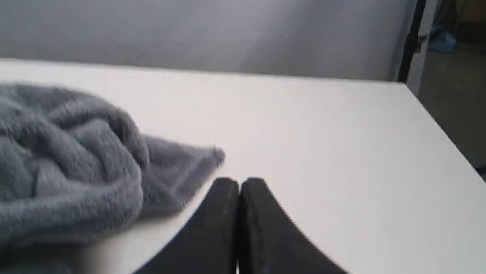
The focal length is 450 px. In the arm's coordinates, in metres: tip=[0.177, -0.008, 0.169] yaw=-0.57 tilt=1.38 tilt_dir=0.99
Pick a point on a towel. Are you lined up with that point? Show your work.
Towel: at (42, 172)
Where the gripper would land if it went straight down: below the picture
Gap right in the picture ≈ -0.130 m
Gap up in the picture ≈ 0.177 m
Picture right, in the arm's axes = (cos(yaw), sin(yaw)) = (cos(-0.57), sin(-0.57)) = (0.842, -0.540)
Picture up, in the arm's axes = (-sin(yaw), cos(yaw)) = (0.540, 0.842)
Move = gap right × picture right + gap up × picture up = -0.130 × (0.842, -0.540) + 0.177 × (0.540, 0.842) = (-0.014, 0.219) m
Goal = tip + move = (0.177, -0.008) + (-0.014, 0.219) = (0.163, 0.211) m
Distance to move = √((-0.014)² + 0.219²) = 0.219 m
Lined up (within 0.02 m)? 0.219 ≥ 0.02, so no
